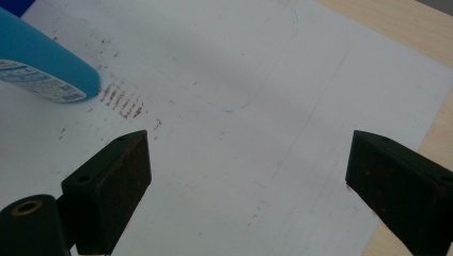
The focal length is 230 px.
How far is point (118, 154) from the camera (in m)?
0.074
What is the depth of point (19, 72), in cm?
23.0
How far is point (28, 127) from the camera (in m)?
0.302
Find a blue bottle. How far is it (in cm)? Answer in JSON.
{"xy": [42, 67], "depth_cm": 24.0}
